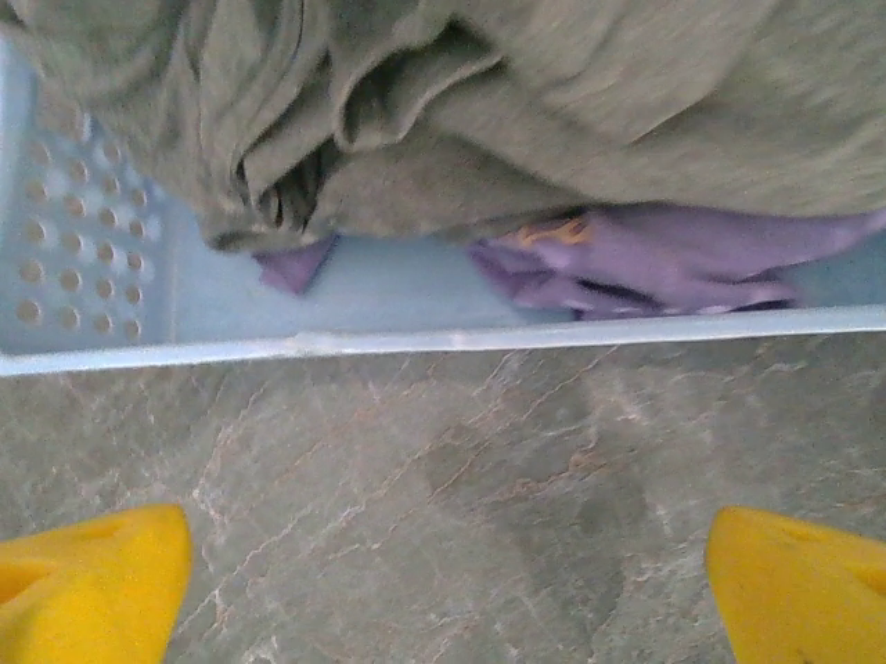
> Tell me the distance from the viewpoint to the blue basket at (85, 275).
About 21 cm.
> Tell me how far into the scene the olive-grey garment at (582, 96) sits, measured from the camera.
About 11 cm.
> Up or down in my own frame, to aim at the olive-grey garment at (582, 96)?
Up.
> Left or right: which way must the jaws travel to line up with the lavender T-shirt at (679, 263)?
Right.
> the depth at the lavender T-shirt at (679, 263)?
About 14 cm.
